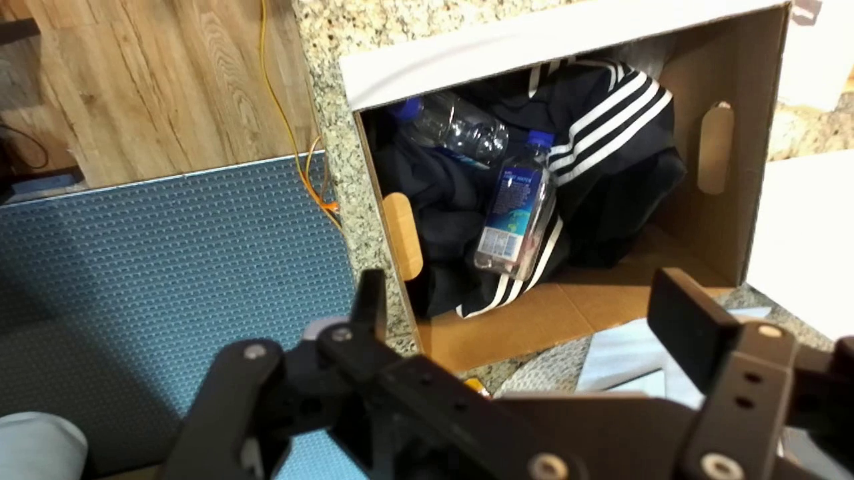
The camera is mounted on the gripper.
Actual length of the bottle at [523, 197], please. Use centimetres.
16.3
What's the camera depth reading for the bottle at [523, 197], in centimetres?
54.0
